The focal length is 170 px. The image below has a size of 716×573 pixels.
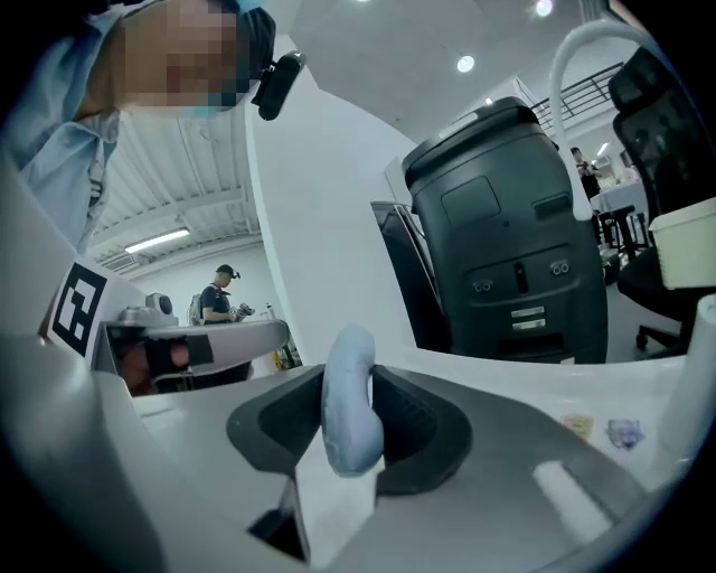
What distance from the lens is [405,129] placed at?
441.1cm

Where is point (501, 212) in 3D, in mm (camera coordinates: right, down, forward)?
(390, -194, 354)

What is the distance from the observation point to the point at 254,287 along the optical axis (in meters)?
3.130

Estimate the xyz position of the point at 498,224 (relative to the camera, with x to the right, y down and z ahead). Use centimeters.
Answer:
(38.5, -16.2, 36.9)

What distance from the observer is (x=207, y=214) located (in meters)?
2.221

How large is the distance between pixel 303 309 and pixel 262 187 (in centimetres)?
23.4

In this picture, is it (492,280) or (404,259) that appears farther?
(404,259)

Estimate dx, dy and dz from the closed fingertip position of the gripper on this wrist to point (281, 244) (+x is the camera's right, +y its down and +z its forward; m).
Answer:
(-0.120, -0.119, 0.160)

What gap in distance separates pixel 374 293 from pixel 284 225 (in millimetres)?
212

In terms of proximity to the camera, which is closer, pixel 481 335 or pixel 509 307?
pixel 509 307

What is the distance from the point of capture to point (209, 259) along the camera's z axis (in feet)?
9.138

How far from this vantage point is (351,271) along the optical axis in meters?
0.322

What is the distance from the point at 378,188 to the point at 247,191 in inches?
69.90

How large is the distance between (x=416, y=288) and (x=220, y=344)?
84.0 cm

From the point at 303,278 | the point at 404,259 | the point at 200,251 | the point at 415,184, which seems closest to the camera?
the point at 303,278

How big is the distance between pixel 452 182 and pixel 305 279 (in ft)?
1.654

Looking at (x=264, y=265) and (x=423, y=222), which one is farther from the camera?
(x=264, y=265)

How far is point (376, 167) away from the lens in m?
1.805

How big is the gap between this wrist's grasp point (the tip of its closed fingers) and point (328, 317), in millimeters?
186

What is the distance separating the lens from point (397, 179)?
1691 mm

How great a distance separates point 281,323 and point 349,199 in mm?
309

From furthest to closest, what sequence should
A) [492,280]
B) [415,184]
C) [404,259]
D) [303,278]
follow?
[404,259], [415,184], [492,280], [303,278]

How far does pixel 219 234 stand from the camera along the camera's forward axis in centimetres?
293.9

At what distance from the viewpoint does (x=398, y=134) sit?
7.134 feet

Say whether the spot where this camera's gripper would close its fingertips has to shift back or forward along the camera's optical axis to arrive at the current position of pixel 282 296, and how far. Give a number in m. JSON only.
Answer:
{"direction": "forward", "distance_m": 0.169}

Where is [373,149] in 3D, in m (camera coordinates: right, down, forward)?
(0.204, -1.730, 1.839)

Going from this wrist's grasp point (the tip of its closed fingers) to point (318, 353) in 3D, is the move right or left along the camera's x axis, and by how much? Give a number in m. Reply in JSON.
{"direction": "left", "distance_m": 0.058}
